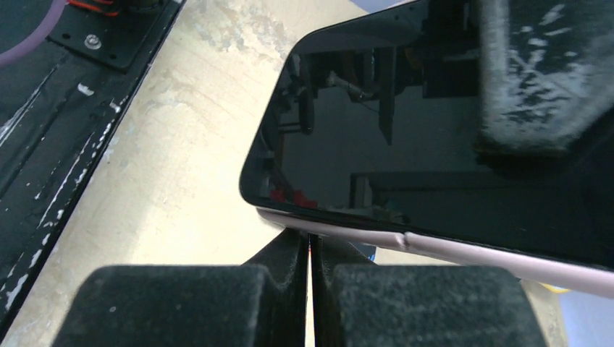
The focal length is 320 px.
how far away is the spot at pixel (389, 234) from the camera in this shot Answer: Looks like 6.9 cm.
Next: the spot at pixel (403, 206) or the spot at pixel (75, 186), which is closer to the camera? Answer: The spot at pixel (403, 206).
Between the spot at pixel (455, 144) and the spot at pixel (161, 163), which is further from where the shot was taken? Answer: the spot at pixel (161, 163)
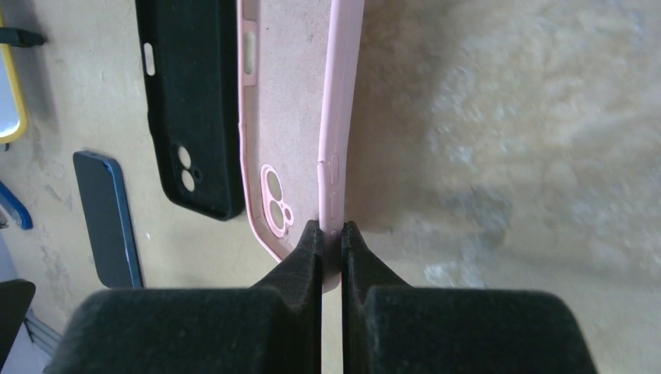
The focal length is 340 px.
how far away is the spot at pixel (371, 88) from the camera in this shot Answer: Looks like 15.3 cm.
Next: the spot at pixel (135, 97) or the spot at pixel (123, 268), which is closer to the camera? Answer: The spot at pixel (135, 97).
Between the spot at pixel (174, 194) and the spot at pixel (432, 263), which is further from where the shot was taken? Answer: the spot at pixel (174, 194)
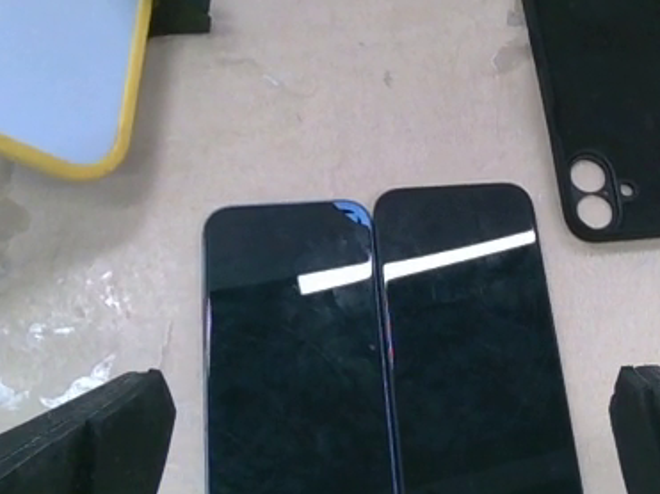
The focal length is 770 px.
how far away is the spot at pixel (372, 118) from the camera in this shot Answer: Looks like 35.2 cm.
